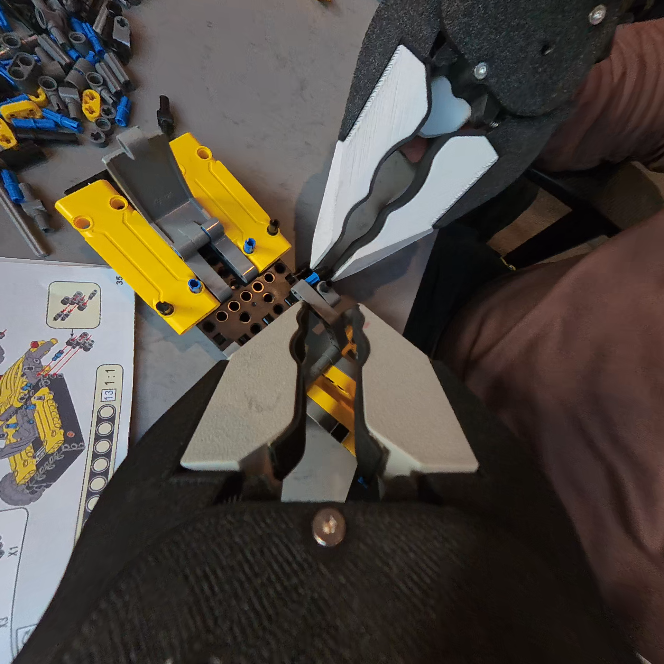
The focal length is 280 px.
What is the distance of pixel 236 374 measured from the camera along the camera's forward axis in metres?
0.09

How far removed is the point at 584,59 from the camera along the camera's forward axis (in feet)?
0.37

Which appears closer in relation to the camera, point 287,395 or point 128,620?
point 128,620

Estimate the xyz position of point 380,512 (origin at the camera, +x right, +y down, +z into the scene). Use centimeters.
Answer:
(0.9, 3.3, 5.2)

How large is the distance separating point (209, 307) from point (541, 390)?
25.0 cm

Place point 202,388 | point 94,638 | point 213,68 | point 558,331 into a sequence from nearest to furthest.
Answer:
point 94,638 → point 202,388 → point 213,68 → point 558,331

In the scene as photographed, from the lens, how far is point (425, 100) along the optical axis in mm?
121

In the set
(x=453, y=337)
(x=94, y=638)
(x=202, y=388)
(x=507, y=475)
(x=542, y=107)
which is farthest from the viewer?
(x=453, y=337)

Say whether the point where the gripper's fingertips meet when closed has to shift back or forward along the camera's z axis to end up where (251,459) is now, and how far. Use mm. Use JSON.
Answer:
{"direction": "back", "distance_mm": 88}

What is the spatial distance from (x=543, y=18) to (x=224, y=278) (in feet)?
0.55

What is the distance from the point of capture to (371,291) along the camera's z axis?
202 millimetres

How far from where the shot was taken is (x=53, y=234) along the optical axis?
0.14 m

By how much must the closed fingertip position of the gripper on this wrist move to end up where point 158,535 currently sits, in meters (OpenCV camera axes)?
(-0.032, 0.053, -0.100)

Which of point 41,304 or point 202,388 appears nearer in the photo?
point 202,388

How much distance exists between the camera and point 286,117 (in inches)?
7.57

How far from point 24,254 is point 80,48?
114mm

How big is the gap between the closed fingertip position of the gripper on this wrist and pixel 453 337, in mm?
209

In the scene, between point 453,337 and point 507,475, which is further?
point 453,337

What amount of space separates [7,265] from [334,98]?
8.83 inches

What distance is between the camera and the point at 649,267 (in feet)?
0.67

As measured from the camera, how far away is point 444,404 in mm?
79

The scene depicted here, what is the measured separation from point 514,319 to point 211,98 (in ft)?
0.96

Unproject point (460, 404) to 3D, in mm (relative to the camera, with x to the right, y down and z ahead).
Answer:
(36, 20, 79)

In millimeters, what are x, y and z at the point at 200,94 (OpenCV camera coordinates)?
(-82, -148, 173)

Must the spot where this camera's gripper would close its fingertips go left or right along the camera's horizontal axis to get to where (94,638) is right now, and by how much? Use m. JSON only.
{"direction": "left", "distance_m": 0.032}

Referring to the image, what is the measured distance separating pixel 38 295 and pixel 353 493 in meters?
0.24

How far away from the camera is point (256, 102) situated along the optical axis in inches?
7.31
